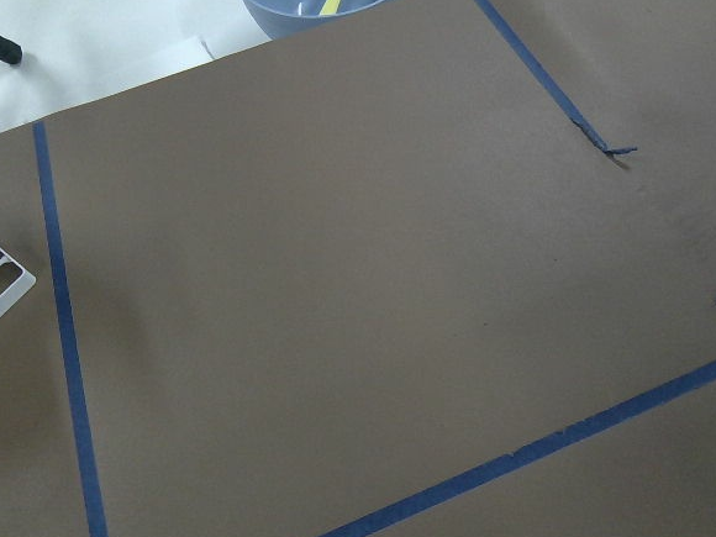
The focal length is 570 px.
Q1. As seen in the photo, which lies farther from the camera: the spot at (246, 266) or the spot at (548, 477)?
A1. spot at (246, 266)

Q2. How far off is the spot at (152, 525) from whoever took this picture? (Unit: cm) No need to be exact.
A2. 33

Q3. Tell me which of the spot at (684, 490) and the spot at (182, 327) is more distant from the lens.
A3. spot at (182, 327)

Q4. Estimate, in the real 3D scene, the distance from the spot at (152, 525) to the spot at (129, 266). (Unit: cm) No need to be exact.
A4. 18

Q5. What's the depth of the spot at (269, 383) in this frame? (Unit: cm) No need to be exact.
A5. 36

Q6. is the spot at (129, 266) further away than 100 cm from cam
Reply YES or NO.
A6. NO

